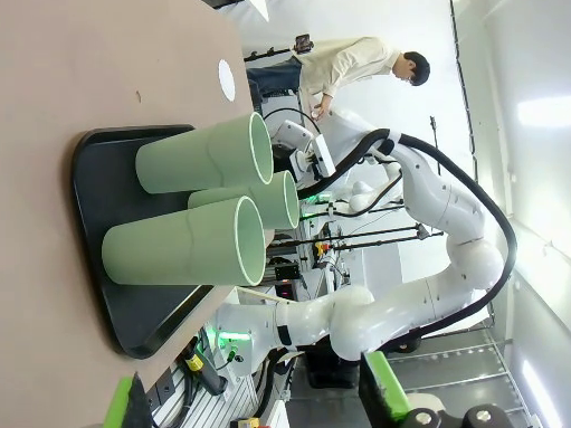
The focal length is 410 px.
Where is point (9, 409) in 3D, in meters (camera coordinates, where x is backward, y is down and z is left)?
(-0.236, 0.152, 0.211)

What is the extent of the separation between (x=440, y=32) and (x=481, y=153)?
1.516 metres

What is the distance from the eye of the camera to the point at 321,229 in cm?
249.0

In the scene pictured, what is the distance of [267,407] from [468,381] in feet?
10.911

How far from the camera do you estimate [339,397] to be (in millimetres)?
3737

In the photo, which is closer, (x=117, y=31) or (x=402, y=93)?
(x=117, y=31)

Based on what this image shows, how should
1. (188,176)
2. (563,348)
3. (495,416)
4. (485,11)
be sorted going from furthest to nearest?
(485,11)
(563,348)
(188,176)
(495,416)

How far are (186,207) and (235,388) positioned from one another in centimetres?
65.6

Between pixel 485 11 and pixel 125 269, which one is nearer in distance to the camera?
pixel 125 269

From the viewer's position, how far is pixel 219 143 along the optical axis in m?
0.422

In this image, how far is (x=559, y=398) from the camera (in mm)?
2756

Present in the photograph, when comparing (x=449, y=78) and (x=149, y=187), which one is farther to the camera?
(x=449, y=78)

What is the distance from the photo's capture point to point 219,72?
82.6 cm

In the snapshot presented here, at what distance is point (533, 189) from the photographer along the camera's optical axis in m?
3.337

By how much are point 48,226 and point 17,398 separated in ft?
0.503

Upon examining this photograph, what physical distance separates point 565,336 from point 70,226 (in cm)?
373.7

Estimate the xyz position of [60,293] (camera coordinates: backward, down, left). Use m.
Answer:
(-0.323, 0.072, 0.202)

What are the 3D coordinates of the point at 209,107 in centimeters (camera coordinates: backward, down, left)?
(-75.3, -20.5, 14.4)

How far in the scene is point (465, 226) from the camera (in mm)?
783

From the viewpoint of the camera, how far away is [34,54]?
307mm

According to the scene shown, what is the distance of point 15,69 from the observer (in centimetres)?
28.4

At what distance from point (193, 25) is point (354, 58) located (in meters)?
1.666

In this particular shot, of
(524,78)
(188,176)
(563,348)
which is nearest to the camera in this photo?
(188,176)
